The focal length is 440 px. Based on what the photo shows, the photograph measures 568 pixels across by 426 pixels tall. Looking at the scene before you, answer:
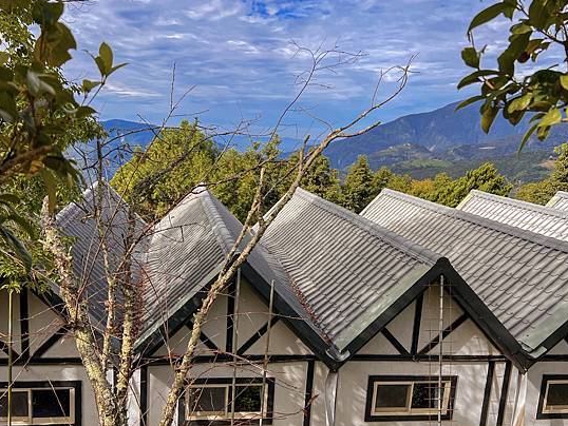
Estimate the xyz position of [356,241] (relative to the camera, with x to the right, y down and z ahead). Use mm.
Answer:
(1429, 575, 8721)

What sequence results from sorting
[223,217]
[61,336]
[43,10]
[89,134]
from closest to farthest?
[43,10] < [89,134] < [61,336] < [223,217]

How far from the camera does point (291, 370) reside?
637 cm

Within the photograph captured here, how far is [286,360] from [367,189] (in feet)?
82.6

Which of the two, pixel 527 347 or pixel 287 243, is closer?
pixel 527 347

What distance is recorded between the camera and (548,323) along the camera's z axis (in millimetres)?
6189

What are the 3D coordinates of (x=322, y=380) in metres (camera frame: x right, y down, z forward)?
(0.56, 2.44, 6.39)

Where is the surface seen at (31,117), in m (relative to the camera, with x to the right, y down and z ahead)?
(-0.68, -0.26, 1.18)

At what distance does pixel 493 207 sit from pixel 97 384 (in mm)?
14146

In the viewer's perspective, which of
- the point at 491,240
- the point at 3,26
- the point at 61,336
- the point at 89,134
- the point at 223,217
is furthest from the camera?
the point at 223,217

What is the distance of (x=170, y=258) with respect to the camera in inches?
350

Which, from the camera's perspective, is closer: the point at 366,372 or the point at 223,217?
the point at 366,372

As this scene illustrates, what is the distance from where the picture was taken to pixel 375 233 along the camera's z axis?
28.1 feet

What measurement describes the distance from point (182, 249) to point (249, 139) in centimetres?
523

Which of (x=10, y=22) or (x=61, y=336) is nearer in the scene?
(x=10, y=22)

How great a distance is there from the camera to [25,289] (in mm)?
5846

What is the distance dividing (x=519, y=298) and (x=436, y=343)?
1653 mm

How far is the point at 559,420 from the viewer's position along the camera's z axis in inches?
266

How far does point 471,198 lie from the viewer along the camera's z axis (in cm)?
1626

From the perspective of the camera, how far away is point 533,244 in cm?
791

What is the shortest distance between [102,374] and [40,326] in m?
2.96

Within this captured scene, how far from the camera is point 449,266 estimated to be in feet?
20.0

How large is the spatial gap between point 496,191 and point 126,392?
28.5 meters
